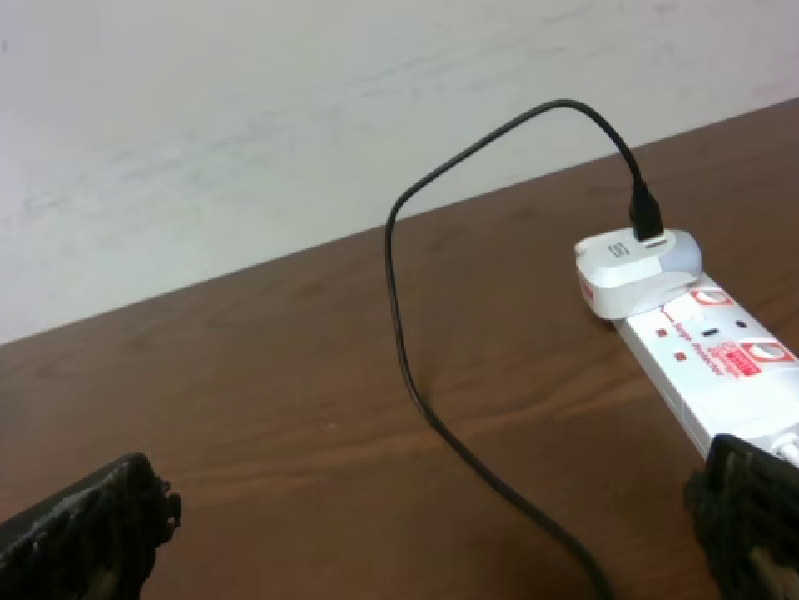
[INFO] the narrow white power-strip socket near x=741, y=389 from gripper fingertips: 9 inches.
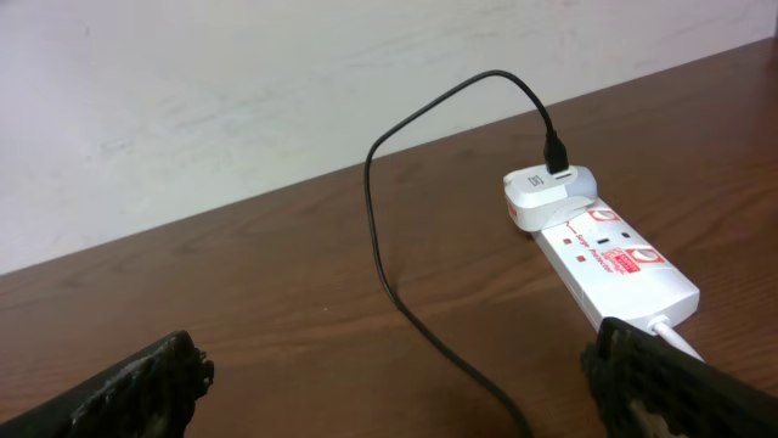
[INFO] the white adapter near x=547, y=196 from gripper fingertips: 10 inches.
